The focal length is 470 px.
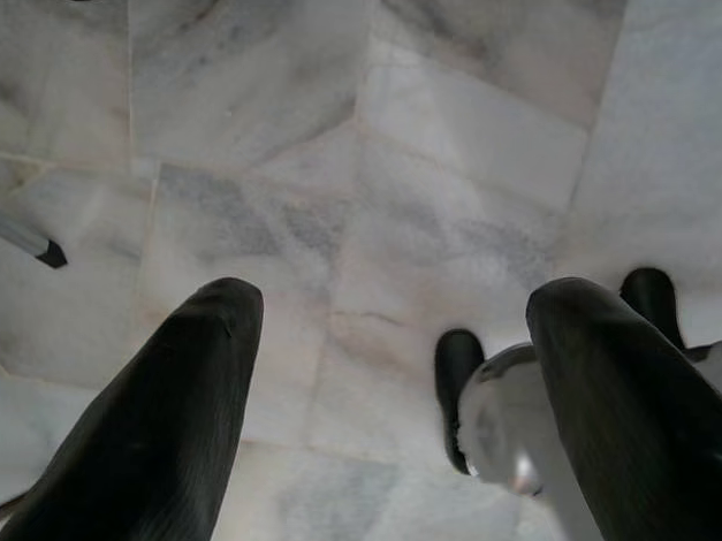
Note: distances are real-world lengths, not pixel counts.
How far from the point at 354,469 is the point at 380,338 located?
19.1 cm

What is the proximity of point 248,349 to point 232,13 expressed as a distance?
0.658m

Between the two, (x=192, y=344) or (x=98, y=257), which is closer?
(x=192, y=344)

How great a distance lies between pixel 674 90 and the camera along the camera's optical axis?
1.967 feet

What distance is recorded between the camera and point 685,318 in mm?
625

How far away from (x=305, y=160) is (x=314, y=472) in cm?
43.6

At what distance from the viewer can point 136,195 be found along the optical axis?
2.120ft

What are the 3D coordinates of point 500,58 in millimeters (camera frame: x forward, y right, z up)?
(606, 182, 277)

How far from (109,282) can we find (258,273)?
0.213 metres

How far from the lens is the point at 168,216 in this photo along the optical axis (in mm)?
647

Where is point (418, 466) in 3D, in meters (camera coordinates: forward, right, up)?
(0.654, 0.081, -0.275)

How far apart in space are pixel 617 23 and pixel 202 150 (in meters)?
0.568

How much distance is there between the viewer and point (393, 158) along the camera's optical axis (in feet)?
2.046

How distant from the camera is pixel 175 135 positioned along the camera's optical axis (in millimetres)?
636

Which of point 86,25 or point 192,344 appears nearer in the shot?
point 192,344

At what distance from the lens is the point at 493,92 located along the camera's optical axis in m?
0.610

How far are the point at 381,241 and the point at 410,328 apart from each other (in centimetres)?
12.6

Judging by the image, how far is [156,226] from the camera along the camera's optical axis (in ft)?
2.129

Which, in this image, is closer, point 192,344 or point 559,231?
point 192,344

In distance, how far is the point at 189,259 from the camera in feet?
2.135

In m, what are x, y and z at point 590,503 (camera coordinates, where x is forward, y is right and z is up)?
(0.076, 0.038, -0.038)
